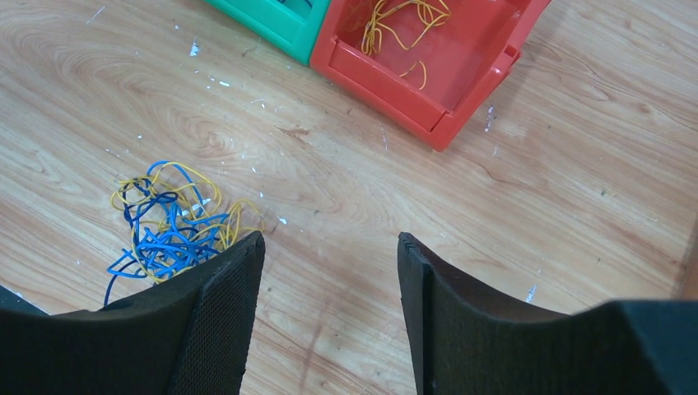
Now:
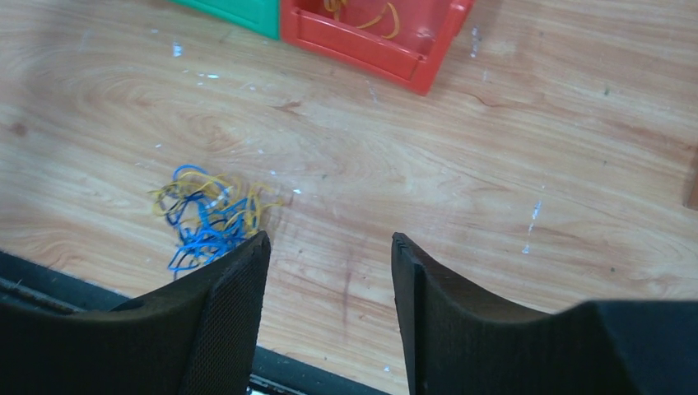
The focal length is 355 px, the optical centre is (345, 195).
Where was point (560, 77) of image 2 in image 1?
[563, 169]
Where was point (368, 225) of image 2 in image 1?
[353, 275]
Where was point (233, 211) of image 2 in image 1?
[206, 224]
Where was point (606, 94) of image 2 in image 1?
[602, 194]
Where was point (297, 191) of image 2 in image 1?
[283, 220]
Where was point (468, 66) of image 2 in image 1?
[481, 138]
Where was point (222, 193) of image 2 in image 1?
[198, 203]
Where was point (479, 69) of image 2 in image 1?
[490, 144]
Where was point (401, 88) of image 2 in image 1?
[414, 142]
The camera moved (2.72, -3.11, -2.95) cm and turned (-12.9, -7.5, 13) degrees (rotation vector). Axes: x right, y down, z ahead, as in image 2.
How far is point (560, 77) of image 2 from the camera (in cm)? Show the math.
In image 1: (563, 169)
Lens distortion: small
With the camera's turn undone = (563, 169) rotated by (12.9, 7.5, -13) degrees = (626, 16)
Shift in x = 626 - 560 = 66 px
Pixels from centre = 626 - 345 = 281 px
Depth = (focal length * move right - pixels from centre * move ahead) / shift = (355 * 2.72 - 281 * (-2.95)) / 66 = (965.6 - (-828.95)) / 66 = 1794.55 / 66 = 27.2 cm
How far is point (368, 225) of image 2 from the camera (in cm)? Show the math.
In image 1: (353, 275)
Lens distortion: small
With the camera's turn undone = (353, 275) rotated by (12.9, 7.5, -13) degrees = (408, 186)
Shift in x = 408 - 368 = 40 px
Pixels from centre = 408 - 345 = 63 px
Depth = (focal length * move right - pixels from centre * move ahead) / shift = (355 * 2.72 - 63 * (-2.95)) / 40 = (965.6 - (-185.85)) / 40 = 1151.45 / 40 = 28.8 cm
